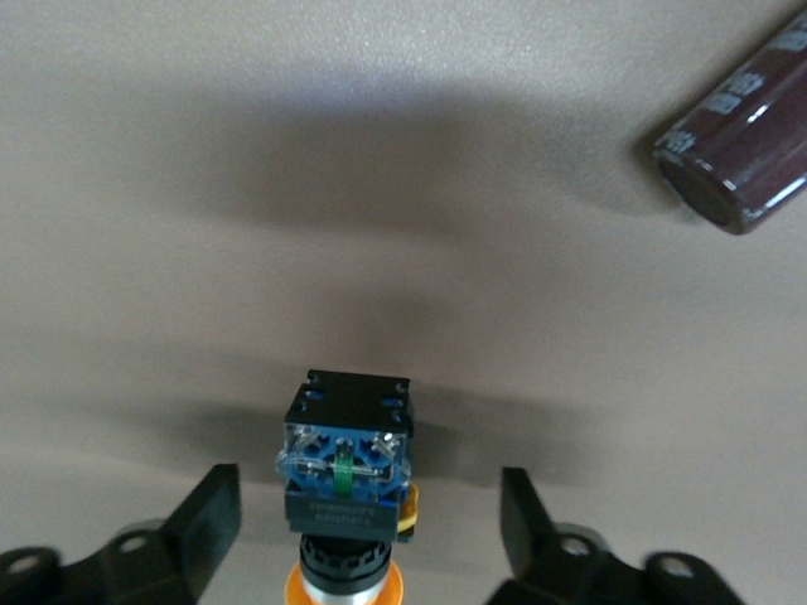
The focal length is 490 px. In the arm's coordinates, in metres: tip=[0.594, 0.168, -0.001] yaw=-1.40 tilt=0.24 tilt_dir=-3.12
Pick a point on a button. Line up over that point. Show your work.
Button: at (346, 473)
Where the gripper would land: (374, 482)
Offset right in the image ~ -0.005 m
Offset up in the image ~ 0.022 m
Image right, in the arm's axes = (cos(yaw), sin(yaw)) = (cos(-1.40), sin(-1.40)) = (0.170, -0.985)
Image up, in the arm's axes = (-sin(yaw), cos(yaw)) = (0.985, 0.170)
Move = offset right * image right + offset up * image up = -0.005 * (0.170, -0.985) + 0.022 * (0.985, 0.170) = (0.021, 0.009) m
Target = tip + move = (0.594, 0.168) + (0.021, 0.009) = (0.615, 0.177) m
Length of the move = sqrt(0.021**2 + 0.009**2) = 0.023 m
Lined up before moving (within 0.02 m)? 0.023 >= 0.02, so no
